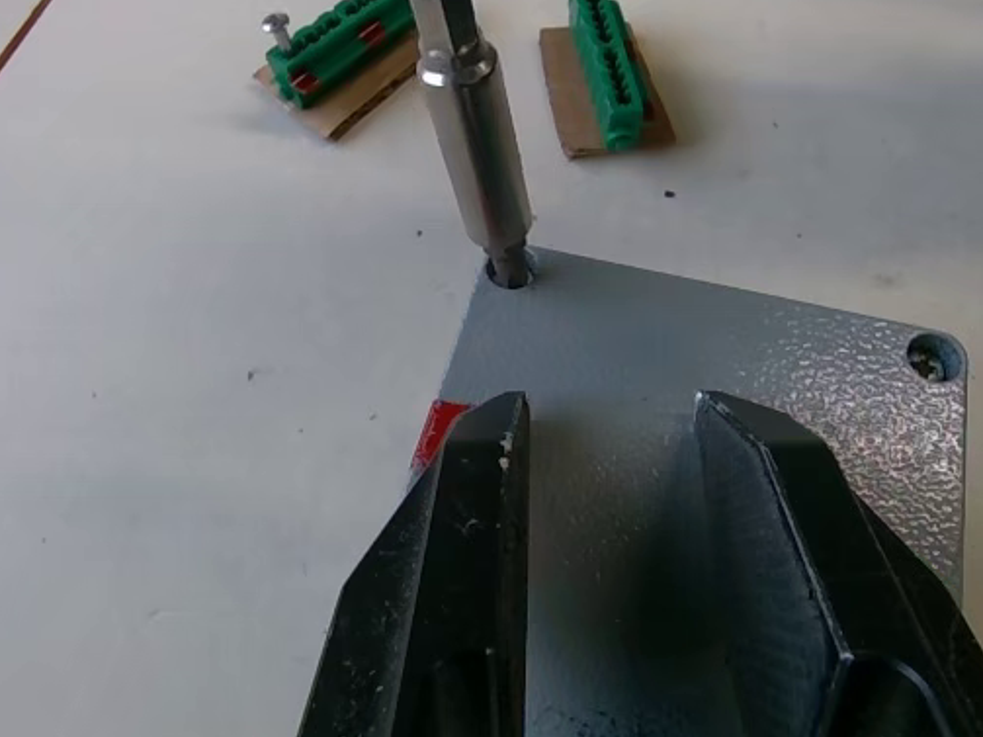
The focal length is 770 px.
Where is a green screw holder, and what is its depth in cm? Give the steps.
Location: (370, 20)
Edges: (322, 15), (359, 69)
Size in the image = sqrt((359 - 322)**2 + (69 - 15)**2) = 65 px
Physical size ~ 1.5 cm
Depth = focal length * physical size / size in the image = 770 * 1.5 / 65 = 17.8 cm
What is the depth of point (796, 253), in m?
0.180
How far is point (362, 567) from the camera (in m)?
0.069
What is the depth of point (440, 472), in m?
0.076
